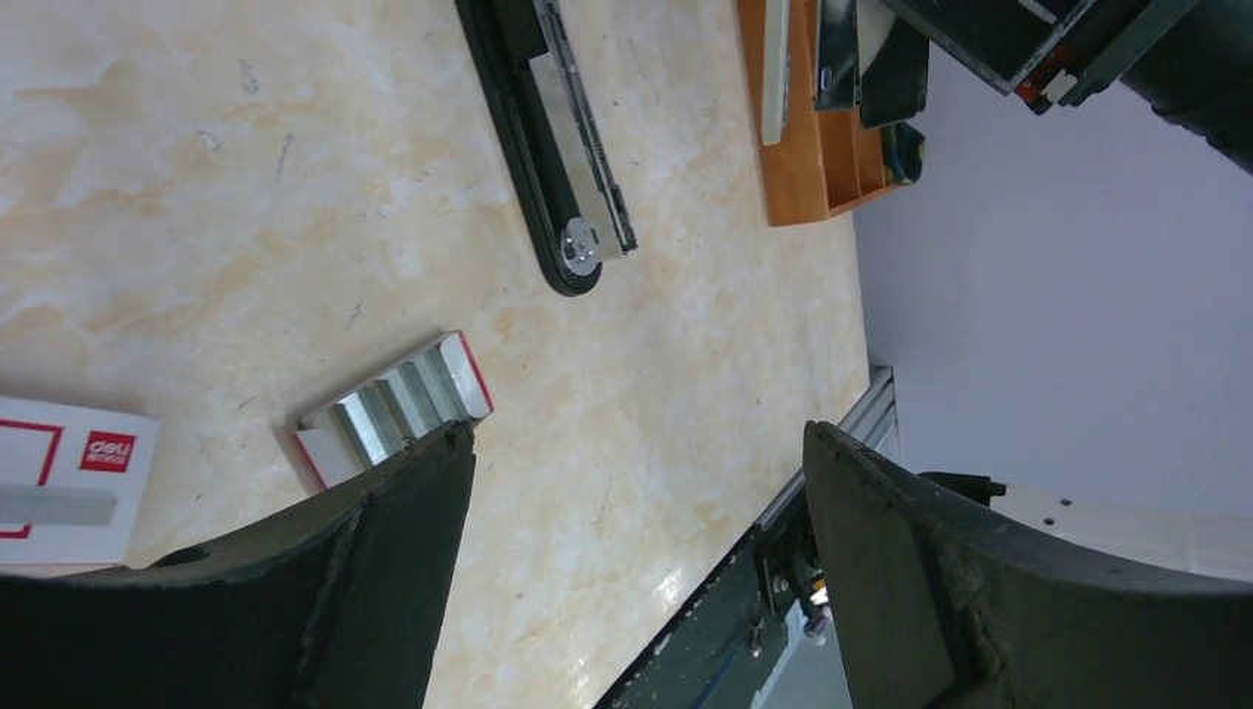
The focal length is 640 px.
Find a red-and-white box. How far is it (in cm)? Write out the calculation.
Pixel: (76, 451)
Edge pixels: (79, 408), (79, 563)
Size in the image = 563 - 408 = 155 px
Real size ~ 3.9 cm
Depth = focal length * real size / size in the image = 640 * 3.9 / 155 = 16.1 cm
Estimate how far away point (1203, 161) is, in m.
0.576
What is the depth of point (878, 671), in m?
0.102
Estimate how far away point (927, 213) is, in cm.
72.0
